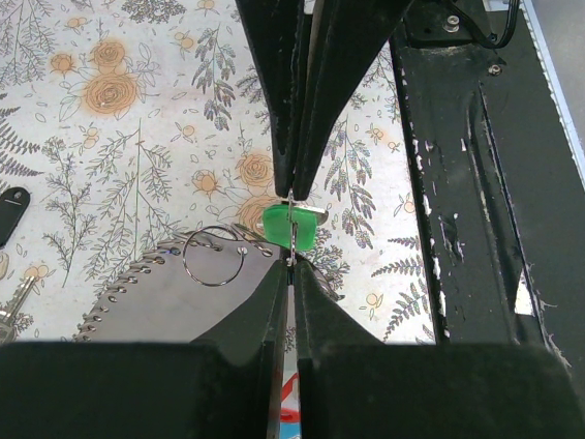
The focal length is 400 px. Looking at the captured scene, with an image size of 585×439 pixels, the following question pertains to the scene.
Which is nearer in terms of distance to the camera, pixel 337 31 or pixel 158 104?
pixel 337 31

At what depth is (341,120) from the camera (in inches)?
12.33

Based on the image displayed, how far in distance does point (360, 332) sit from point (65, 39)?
0.381 meters

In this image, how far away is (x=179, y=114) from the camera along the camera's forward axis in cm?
31.8

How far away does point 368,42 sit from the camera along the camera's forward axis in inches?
3.61

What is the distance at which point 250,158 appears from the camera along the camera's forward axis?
0.303 m

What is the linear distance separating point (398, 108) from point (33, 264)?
0.290 m

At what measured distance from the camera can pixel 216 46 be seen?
34.2 cm

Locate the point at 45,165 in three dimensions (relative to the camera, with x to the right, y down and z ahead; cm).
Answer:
(-18.6, -4.1, 30.3)

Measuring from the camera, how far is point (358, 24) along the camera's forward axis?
8.7 centimetres

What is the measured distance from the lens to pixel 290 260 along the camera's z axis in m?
0.145

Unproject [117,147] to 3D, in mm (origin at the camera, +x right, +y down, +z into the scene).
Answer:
(-134, -55, 307)

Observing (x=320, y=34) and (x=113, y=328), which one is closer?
(x=320, y=34)

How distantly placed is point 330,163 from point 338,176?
0.013 meters

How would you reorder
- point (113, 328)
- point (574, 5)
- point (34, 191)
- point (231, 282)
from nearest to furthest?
point (231, 282) → point (113, 328) → point (34, 191) → point (574, 5)

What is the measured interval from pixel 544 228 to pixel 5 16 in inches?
18.78

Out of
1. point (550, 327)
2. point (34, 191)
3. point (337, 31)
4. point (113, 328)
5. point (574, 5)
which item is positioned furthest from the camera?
point (574, 5)

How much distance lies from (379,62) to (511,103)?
4.31 inches

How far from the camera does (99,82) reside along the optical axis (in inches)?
12.98

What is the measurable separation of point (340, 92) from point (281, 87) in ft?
0.050

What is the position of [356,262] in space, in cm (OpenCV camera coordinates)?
(4.3, 2.9, 27.3)

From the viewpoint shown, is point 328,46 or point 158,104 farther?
point 158,104

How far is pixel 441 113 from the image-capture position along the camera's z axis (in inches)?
12.33
